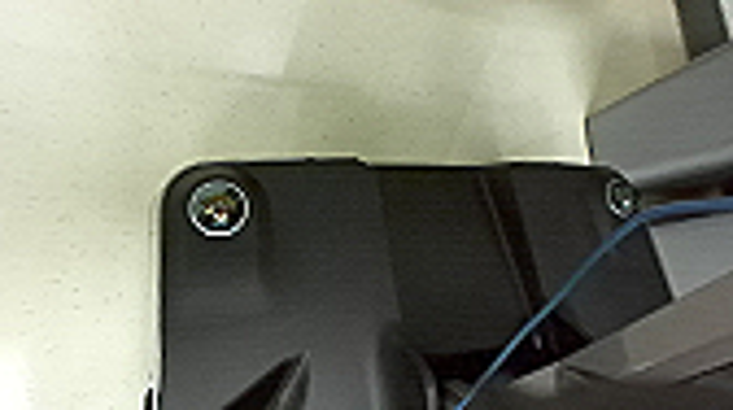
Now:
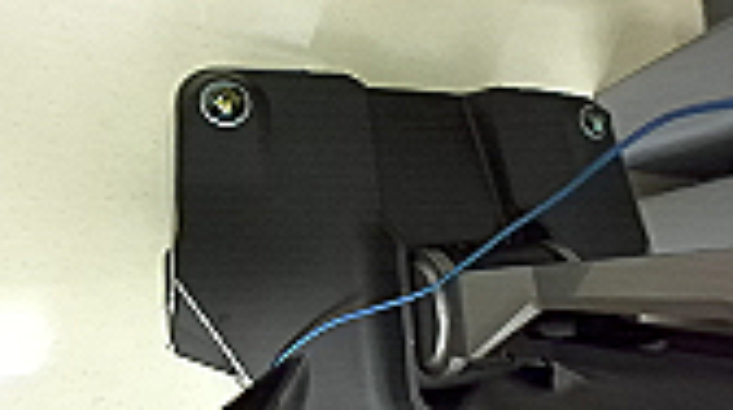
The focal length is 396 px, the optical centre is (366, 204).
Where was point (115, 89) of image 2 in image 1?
[89, 159]
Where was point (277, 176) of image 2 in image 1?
[280, 293]
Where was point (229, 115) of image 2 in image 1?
[223, 223]
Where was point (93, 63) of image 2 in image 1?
[64, 130]
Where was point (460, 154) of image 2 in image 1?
[480, 239]
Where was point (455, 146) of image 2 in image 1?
[475, 229]
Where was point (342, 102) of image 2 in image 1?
[352, 195]
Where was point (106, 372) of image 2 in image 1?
out of view
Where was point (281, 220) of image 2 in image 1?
[286, 349]
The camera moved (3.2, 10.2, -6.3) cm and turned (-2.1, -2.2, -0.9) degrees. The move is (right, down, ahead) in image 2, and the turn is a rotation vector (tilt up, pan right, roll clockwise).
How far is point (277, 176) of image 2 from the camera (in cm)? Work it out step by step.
In image 1: (280, 293)
Lens distortion: small
With the camera's turn undone = (280, 293) rotated by (2.1, 2.2, 0.9) degrees = (295, 276)
Shift in y = 276 − 176 = 100 px
Pixels from centre = 276 − 204 = 72 px
Depth = (focal length × move down − pixels from centre × move ahead) / shift = (396 × 10.2 − 72 × (-6.3)) / 100 = (4039.2 − (-453.6)) / 100 = 4492.8 / 100 = 44.9 cm
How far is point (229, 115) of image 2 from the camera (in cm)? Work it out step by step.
In image 1: (223, 223)
Lens distortion: small
With the camera's turn undone = (223, 223) rotated by (2.1, 2.2, 0.9) degrees = (240, 206)
Shift in y = 206 − 115 = 91 px
Pixels from centre = 206 − 204 = 2 px
Depth = (focal length × move down − pixels from centre × move ahead) / shift = (396 × 10.2 − 2 × (-6.3)) / 91 = (4039.2 − (-12.6)) / 91 = 4051.8 / 91 = 44.5 cm
